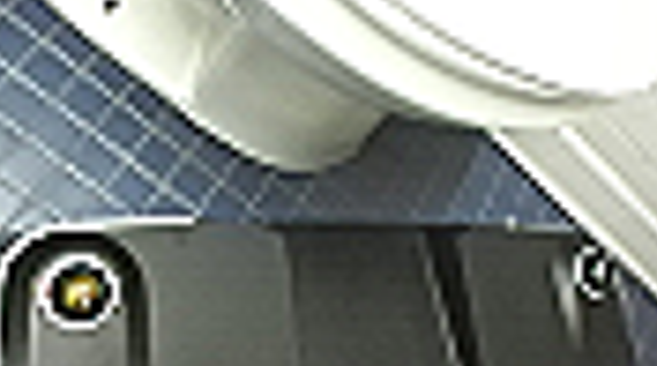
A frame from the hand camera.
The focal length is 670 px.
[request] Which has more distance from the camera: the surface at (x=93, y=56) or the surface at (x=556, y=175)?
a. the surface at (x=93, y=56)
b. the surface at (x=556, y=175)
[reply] b
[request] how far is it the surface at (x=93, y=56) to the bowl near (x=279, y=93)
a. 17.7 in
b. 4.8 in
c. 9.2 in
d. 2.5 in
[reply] c
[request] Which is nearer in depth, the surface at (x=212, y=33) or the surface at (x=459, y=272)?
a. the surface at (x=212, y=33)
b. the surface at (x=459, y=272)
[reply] b
